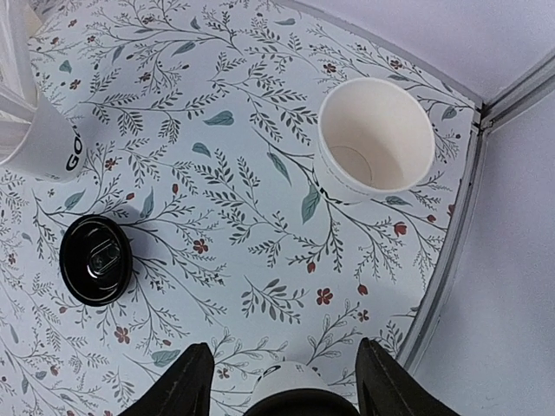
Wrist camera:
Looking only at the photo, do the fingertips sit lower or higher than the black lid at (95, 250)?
lower
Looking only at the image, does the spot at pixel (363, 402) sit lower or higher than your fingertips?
lower
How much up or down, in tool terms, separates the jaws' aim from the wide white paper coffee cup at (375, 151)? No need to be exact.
up: 2 cm
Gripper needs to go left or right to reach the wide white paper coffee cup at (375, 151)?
right
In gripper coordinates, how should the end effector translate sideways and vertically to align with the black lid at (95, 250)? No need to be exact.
left: 19 cm, then down: 7 cm
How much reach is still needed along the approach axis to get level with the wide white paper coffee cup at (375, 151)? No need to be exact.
approx. 20 cm
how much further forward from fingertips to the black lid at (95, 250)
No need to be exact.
approx. 15 cm
